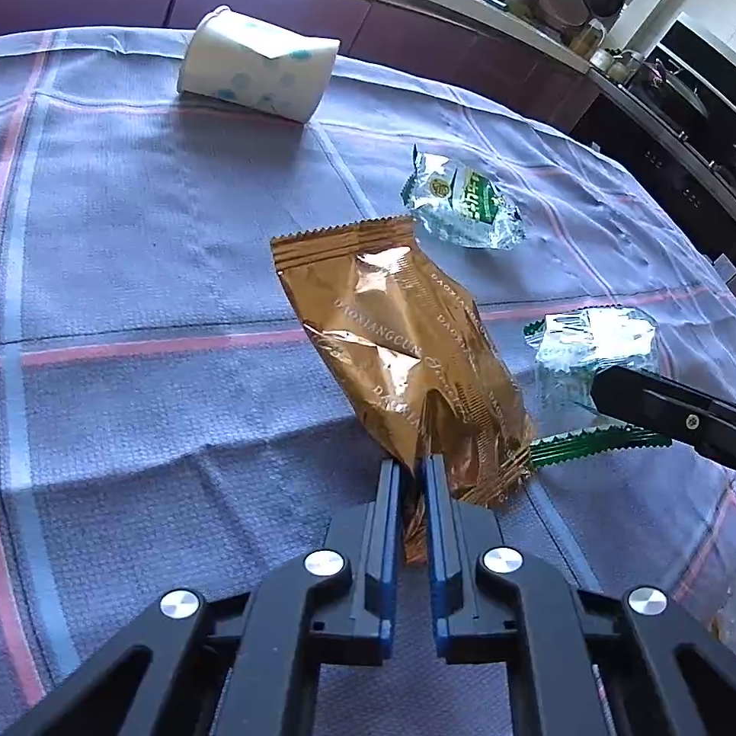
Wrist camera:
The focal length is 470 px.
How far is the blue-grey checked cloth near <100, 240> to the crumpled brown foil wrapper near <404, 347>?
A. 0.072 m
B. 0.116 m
B.

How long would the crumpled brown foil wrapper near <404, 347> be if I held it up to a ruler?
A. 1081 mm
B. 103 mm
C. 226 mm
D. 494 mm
B.

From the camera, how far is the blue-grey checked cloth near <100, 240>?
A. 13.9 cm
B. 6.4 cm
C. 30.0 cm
A.

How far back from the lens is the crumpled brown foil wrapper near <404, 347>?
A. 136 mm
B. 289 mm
A.

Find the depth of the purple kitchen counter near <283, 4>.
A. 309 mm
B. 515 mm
B.

